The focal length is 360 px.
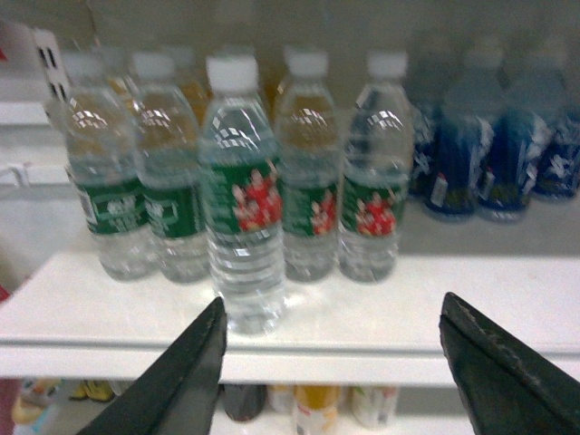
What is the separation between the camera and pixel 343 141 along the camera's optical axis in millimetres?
328

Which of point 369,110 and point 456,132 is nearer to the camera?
point 369,110

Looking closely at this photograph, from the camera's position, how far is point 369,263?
377 mm

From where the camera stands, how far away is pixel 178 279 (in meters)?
0.384

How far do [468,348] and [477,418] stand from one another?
1.6 centimetres

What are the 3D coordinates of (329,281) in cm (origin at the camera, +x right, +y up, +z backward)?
(3.6, -6.0, -39.2)

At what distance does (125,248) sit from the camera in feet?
1.211

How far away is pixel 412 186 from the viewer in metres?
0.534

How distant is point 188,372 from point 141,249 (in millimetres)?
337

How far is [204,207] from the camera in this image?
0.267 meters

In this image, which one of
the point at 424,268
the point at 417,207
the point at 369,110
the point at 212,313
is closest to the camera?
the point at 212,313

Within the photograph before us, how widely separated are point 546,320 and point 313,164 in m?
0.268

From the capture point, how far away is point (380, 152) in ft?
1.040

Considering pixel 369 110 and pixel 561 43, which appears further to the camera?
pixel 561 43

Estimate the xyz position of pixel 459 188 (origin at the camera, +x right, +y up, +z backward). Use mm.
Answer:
(215, 49, -473)

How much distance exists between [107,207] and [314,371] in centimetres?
24.3

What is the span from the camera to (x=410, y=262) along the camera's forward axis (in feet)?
1.379
